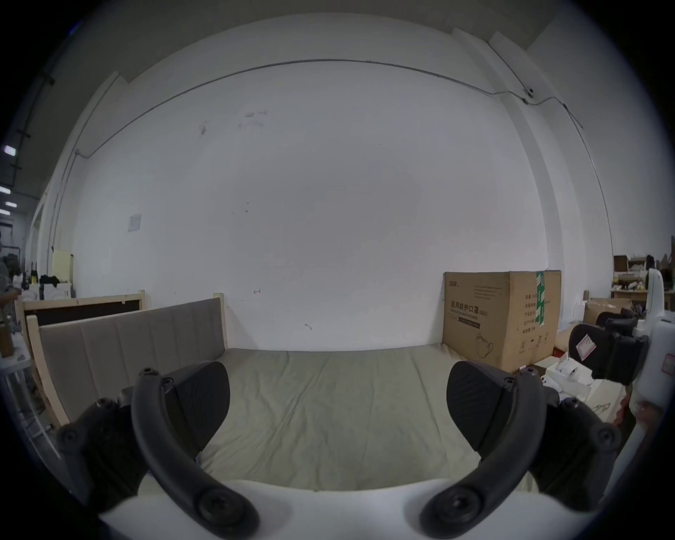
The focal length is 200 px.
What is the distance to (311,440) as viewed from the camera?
1.459 feet

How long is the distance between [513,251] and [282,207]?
1.91 meters

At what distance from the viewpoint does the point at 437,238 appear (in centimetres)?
127.7

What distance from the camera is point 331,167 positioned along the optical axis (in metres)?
1.27

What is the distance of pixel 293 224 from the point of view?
4.115 feet

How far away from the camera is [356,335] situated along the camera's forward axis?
124.6cm

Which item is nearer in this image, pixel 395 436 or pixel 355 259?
pixel 395 436

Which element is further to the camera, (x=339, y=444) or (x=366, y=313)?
(x=366, y=313)

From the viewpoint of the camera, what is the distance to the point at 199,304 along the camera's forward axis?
0.93 metres

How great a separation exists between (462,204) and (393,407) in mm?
1434

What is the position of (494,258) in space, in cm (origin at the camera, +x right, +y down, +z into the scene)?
(125.4, -10.2, 128.7)

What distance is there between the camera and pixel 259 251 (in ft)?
4.08

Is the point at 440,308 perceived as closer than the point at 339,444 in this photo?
No

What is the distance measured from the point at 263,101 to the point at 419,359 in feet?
7.62

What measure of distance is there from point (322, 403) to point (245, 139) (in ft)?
5.91

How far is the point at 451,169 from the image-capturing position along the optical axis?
1.29 meters

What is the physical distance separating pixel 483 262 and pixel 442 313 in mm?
537

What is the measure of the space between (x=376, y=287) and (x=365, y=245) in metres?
0.28

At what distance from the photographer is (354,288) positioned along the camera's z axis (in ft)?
4.12

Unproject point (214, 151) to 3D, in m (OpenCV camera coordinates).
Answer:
(-1.018, -0.987, 1.253)

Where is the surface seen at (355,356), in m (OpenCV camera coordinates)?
(0.106, 0.516, 1.135)
